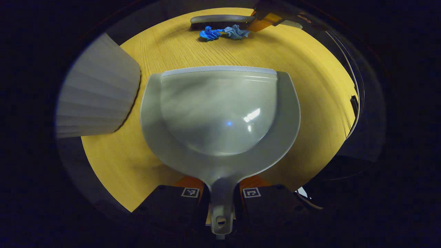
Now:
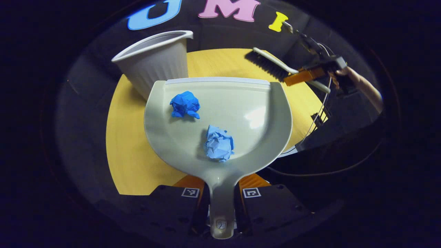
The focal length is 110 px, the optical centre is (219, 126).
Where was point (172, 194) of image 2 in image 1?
on the gripper
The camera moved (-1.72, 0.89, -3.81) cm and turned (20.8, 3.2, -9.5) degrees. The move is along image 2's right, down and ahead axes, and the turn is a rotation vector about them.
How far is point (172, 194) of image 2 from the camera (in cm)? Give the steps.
Same point in image 1: it moves with the camera, so can't triangulate
Depth by eye ≈ 6.6 cm
